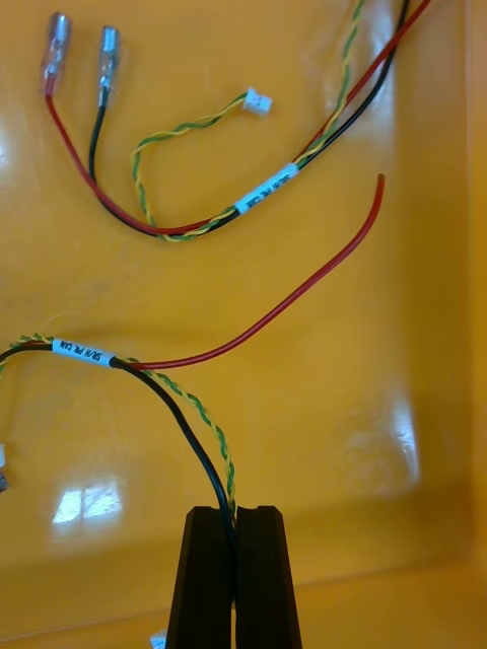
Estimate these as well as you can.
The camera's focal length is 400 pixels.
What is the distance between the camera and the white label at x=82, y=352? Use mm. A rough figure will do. 148 millimeters
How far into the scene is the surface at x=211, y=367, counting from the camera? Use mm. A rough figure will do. 156 millimeters
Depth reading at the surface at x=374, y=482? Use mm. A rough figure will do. 176 millimeters
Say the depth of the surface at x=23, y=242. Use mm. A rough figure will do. 138 millimeters
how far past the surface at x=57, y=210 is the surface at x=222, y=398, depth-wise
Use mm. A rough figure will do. 24 millimeters
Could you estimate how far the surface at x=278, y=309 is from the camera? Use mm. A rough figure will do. 151 millimeters
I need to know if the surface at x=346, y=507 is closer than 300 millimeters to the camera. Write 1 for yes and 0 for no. 1
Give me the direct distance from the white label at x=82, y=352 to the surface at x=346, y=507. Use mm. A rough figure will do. 133 millimeters
